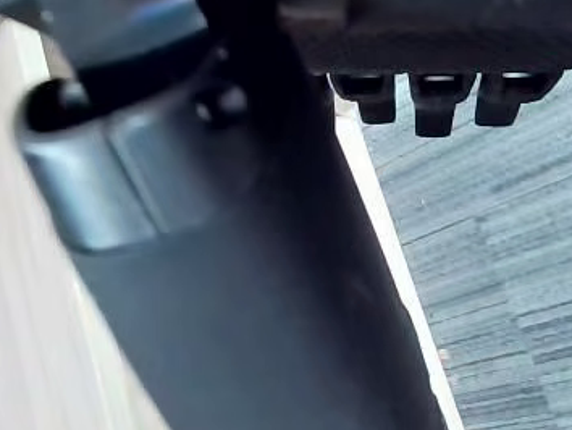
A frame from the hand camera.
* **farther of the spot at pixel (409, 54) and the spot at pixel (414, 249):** the spot at pixel (414, 249)
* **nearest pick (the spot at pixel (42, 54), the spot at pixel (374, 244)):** the spot at pixel (374, 244)
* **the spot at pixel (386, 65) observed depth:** 73 mm
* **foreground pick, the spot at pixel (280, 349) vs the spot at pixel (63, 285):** the spot at pixel (280, 349)
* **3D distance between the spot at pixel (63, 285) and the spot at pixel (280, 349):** 320 mm
